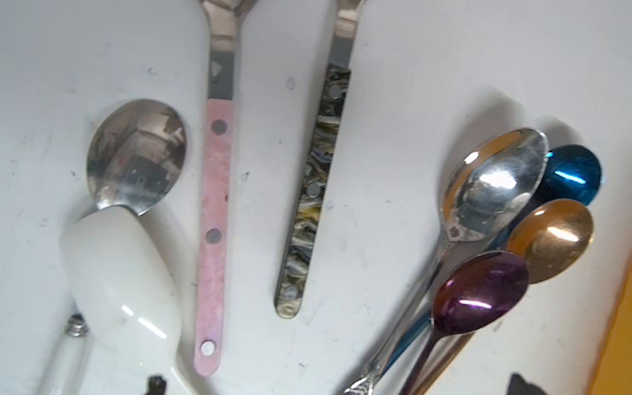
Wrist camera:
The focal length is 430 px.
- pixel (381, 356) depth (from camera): 22.2 cm
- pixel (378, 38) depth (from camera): 22.1 cm
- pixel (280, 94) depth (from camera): 21.2 cm
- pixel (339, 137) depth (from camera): 21.9 cm
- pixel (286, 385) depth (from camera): 21.7 cm
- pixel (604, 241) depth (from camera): 25.7 cm
